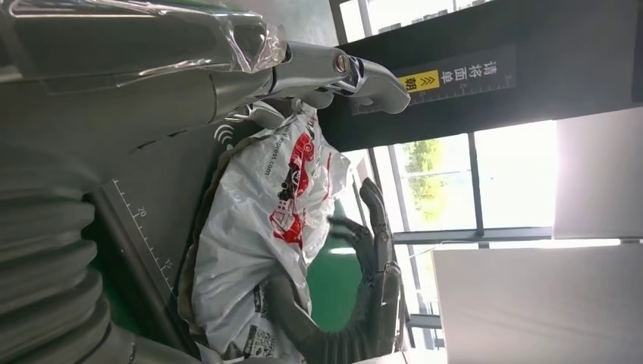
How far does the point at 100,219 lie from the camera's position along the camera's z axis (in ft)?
0.717
